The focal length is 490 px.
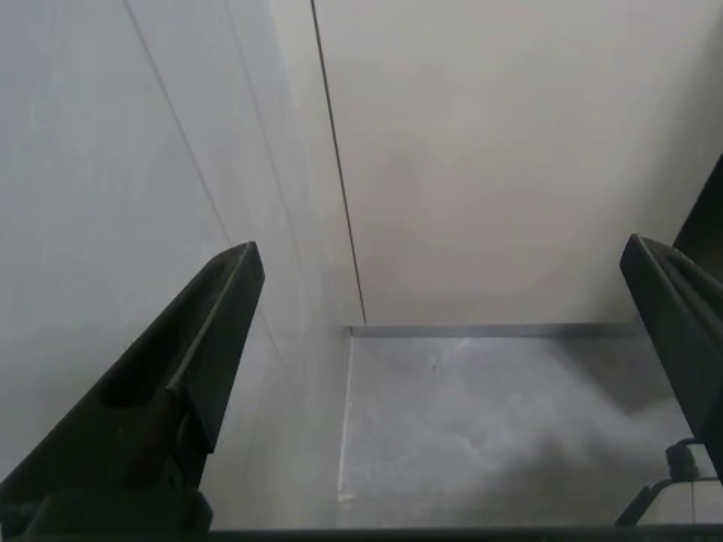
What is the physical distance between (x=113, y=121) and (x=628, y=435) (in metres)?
0.75

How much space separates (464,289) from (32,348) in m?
0.54

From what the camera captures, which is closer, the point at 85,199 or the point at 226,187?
the point at 85,199

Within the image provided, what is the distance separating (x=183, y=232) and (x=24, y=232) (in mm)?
89

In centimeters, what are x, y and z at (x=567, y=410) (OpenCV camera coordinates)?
(31.4, 21.3, 71.5)

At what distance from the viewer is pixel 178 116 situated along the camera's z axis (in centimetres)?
23.2

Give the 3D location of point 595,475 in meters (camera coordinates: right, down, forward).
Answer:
(0.329, 0.287, 0.651)

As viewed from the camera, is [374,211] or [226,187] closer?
[226,187]

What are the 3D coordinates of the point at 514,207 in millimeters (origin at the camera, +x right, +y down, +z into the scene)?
(171, -72, 532)

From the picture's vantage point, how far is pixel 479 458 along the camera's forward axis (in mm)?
685

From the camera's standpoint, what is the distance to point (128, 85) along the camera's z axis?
7.74 inches

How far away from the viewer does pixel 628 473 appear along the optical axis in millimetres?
646

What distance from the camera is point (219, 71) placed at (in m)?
0.28

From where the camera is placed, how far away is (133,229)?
203mm

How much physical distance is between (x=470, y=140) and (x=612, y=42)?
14.6 cm

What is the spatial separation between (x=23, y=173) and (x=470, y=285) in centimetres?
54.7

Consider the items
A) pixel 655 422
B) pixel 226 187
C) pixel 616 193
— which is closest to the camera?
pixel 226 187

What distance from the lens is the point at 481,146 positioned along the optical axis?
47.4 centimetres

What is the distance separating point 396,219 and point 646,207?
0.935 feet

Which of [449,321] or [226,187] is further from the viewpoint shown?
[449,321]

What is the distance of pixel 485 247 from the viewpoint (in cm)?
58.5

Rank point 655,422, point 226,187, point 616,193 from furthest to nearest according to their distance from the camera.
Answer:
point 655,422 > point 616,193 > point 226,187

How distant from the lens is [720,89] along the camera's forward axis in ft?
1.36
